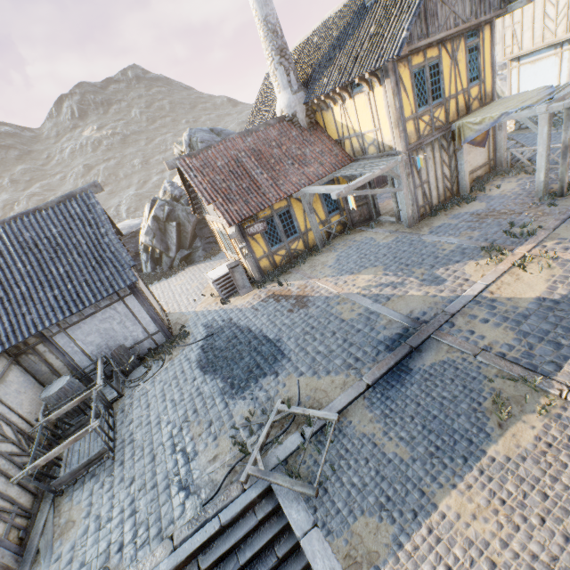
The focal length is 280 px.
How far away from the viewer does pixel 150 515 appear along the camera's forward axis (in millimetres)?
5637

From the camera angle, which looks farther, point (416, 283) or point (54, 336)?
point (54, 336)

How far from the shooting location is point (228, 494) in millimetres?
5359

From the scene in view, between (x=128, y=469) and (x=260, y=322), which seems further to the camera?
(x=260, y=322)

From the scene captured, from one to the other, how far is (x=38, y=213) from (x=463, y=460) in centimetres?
1314

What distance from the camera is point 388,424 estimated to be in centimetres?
546

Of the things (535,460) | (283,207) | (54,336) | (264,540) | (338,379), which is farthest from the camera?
(283,207)

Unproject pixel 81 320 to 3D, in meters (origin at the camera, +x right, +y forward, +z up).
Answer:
(-6.86, 9.60, -1.19)

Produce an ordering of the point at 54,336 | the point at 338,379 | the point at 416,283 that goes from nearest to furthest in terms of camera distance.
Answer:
the point at 338,379, the point at 416,283, the point at 54,336

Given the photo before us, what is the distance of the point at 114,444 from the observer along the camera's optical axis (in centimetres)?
748

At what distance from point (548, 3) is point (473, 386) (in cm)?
1987

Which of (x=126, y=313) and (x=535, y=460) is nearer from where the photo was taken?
(x=535, y=460)

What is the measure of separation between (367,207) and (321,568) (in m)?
12.7

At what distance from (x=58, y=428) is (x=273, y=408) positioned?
7.32 metres

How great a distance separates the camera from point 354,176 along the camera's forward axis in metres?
13.2

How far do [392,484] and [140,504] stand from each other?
5088 mm

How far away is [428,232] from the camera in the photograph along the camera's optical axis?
1109 centimetres

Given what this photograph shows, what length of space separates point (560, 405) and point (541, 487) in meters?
1.47

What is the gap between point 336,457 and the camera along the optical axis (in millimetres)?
5305

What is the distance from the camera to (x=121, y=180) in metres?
60.2

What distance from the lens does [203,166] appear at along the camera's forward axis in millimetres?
11852

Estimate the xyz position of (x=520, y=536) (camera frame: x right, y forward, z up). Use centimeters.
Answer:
(302, 365, -323)

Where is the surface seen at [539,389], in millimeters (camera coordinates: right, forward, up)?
(4471, 5012, -1840)
